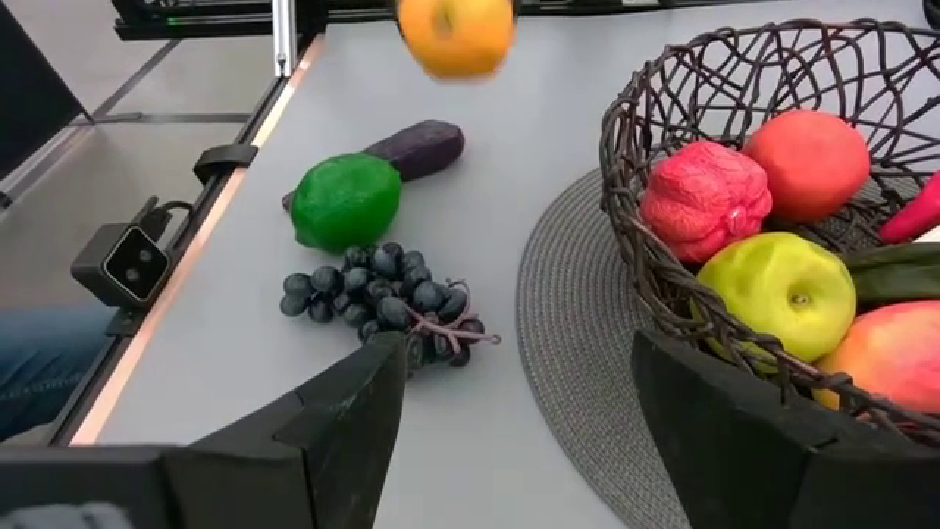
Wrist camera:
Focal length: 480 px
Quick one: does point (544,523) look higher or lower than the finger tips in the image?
Point (544,523) is lower in the image.

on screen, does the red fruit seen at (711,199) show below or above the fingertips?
The red fruit seen at (711,199) appears above the fingertips in the photo.

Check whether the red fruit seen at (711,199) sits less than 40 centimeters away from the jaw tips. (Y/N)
Y.

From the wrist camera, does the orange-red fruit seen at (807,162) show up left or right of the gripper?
Right, I think.

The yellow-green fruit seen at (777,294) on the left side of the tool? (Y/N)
N.

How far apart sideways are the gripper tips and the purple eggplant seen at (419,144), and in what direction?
Roughly 5.5 centimeters to the left for the purple eggplant seen at (419,144).

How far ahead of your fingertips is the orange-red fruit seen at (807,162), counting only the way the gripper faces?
Looks like 21.3 centimeters.

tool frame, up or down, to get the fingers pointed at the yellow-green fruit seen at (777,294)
To aim directly at the yellow-green fruit seen at (777,294), the end effector must shift, in its own frame, down.

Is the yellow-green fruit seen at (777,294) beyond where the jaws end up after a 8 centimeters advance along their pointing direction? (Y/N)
Y.

